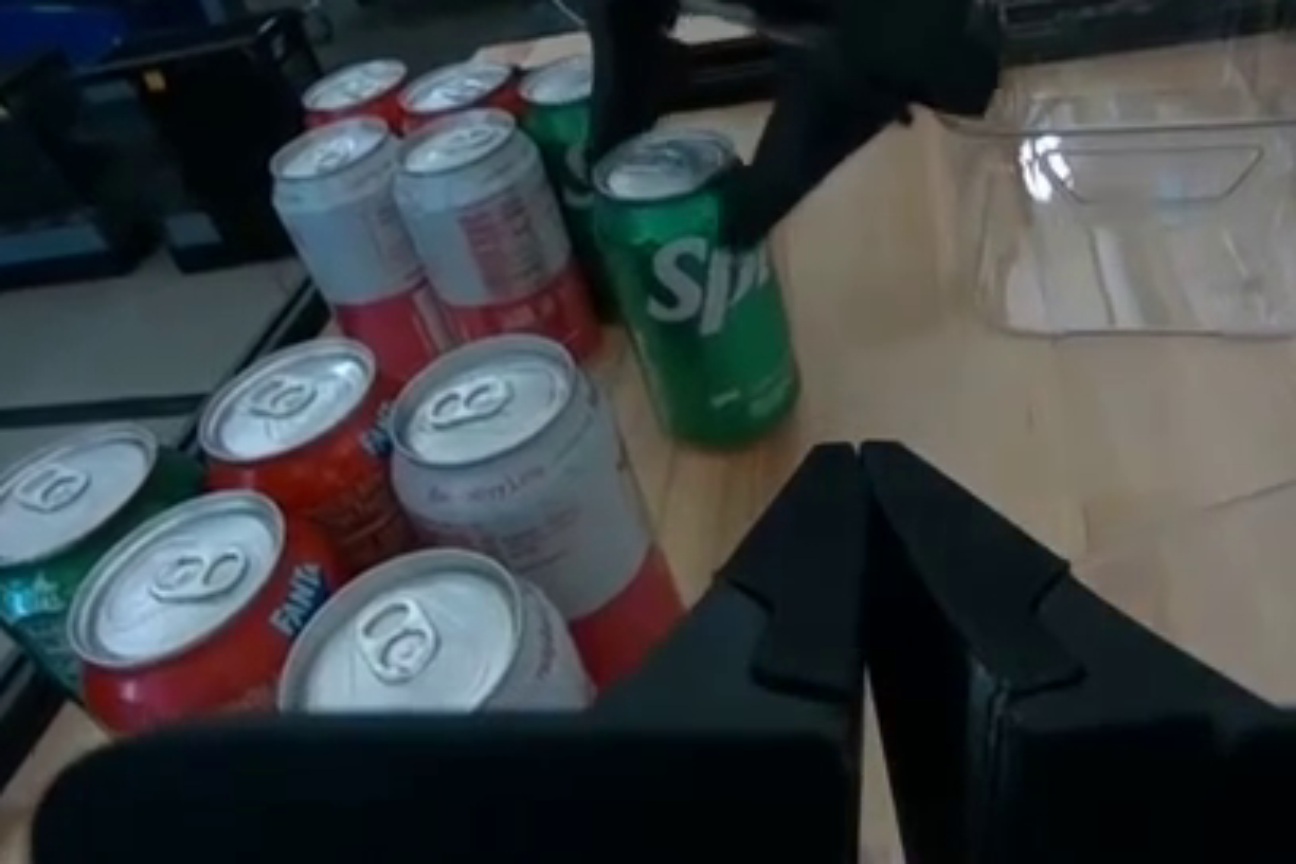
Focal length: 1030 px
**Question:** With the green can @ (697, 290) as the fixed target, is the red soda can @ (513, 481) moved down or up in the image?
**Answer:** up

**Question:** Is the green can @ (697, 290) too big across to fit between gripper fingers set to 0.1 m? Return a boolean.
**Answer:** False

